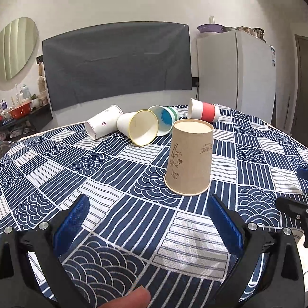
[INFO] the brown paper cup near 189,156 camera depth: 6.5 inches
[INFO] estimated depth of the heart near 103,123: 13.1 inches
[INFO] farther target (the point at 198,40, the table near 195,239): The point at 198,40
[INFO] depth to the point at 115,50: 32.8 inches
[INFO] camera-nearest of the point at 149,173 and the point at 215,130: The point at 149,173
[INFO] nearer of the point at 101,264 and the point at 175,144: The point at 101,264
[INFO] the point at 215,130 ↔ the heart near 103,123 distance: 11.5 inches
